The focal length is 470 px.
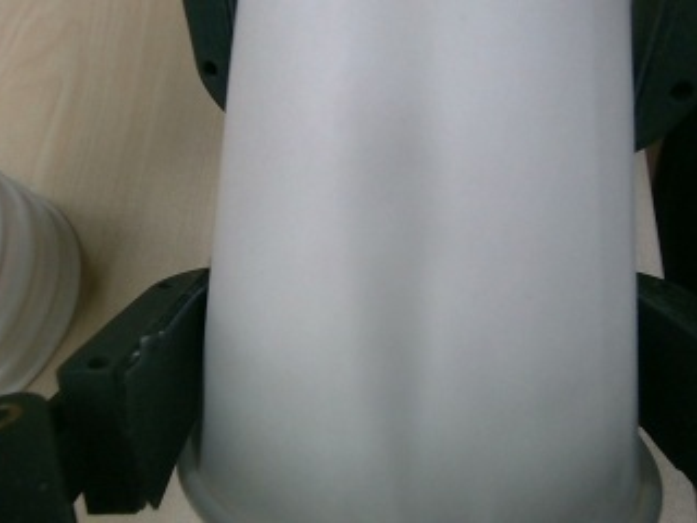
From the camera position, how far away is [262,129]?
2.55 inches

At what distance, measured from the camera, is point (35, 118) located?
194 mm

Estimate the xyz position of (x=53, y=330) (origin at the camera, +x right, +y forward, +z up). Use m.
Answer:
(-0.097, 0.156, -0.023)

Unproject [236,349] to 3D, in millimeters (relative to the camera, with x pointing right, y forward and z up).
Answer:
(-15, 65, -12)

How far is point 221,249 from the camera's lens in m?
0.071

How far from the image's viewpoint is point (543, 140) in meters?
0.056

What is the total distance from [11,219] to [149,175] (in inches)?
1.97

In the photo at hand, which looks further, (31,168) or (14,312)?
(31,168)

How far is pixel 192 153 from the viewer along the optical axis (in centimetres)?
18.2

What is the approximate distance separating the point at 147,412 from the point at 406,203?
47mm

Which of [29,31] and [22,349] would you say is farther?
[29,31]

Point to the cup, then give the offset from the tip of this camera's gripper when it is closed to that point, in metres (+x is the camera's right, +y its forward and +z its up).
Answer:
[421,219], offset (-0.004, -0.057, 0.011)

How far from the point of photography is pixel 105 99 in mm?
194

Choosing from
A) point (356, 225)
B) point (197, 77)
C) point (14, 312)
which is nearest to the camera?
point (356, 225)

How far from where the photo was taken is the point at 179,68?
0.196 meters

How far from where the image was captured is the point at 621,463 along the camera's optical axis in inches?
2.56

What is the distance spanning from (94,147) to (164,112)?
0.030 metres

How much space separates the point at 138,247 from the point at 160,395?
0.373 ft
